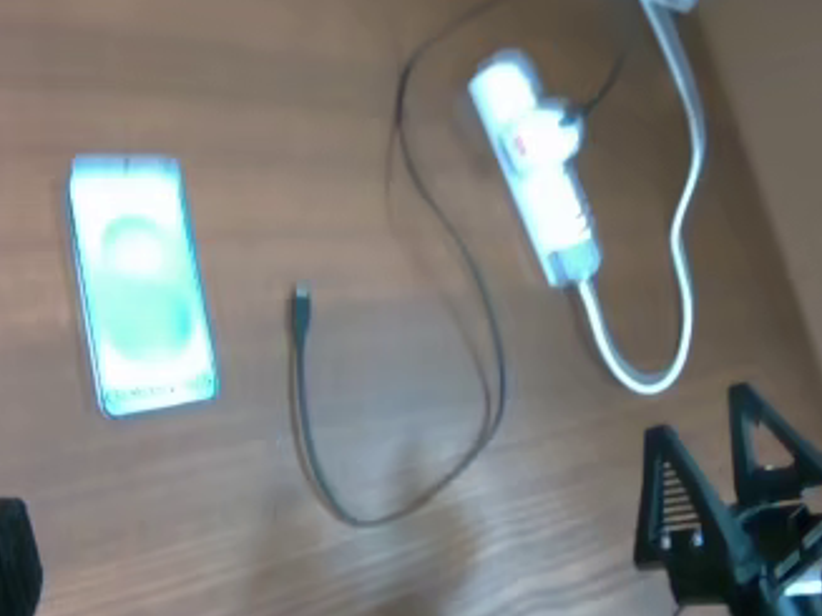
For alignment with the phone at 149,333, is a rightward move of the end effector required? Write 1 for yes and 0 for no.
0
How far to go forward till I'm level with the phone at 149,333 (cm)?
34.1 centimetres.
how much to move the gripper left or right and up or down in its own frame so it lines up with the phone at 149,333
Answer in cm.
17.2 centimetres left, 18.4 centimetres down.
